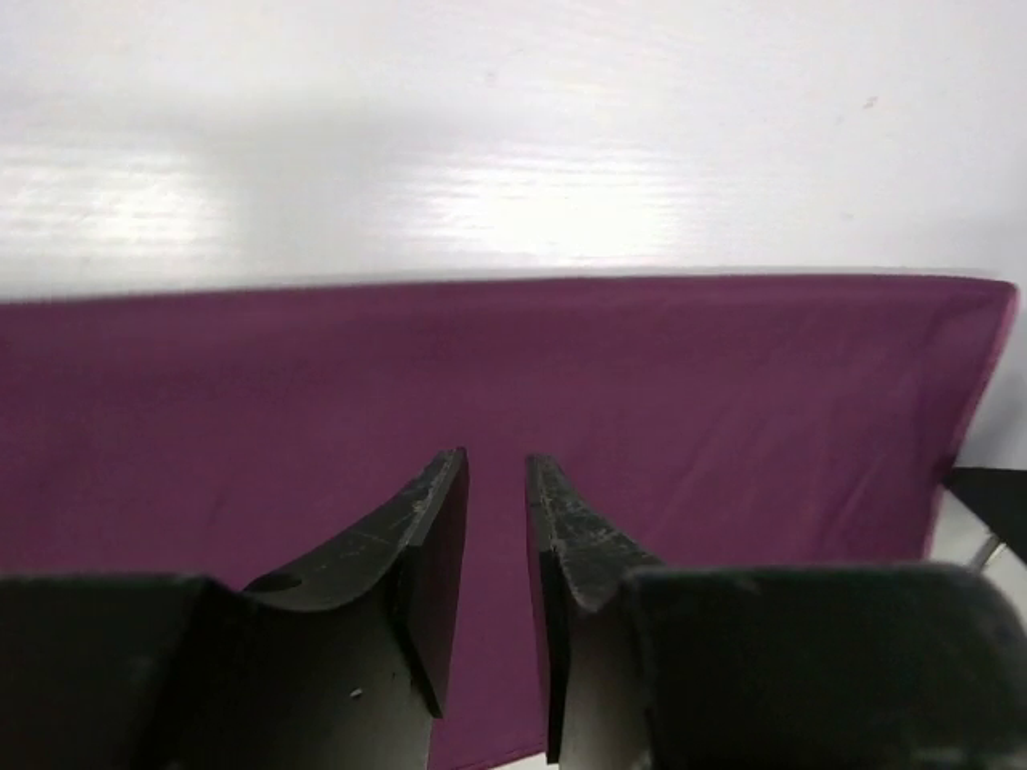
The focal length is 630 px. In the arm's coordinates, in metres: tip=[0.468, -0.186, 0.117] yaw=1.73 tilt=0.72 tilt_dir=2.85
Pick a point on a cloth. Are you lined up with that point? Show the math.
Cloth: at (746, 421)
Going straight down, the gripper lands at: (409, 376)
Offset right in the picture ≈ 0.164 m
Offset up in the picture ≈ -0.037 m
Picture right, in the arm's axes = (cos(yaw), sin(yaw)) = (cos(1.73), sin(1.73)) = (-0.159, 0.987)
Picture up, in the arm's axes = (-sin(yaw), cos(yaw)) = (-0.987, -0.159)
Move = offset right × picture right + offset up × picture up = 0.164 × (-0.159, 0.987) + (-0.037) × (-0.987, -0.159) = (0.010, 0.168) m
New position = tip + move = (0.468, -0.186) + (0.010, 0.168) = (0.478, -0.018) m
Distance to move = √(0.010² + 0.168²) = 0.168 m
Lined up (within 0.02 m)? 0.168 ≥ 0.02, so no
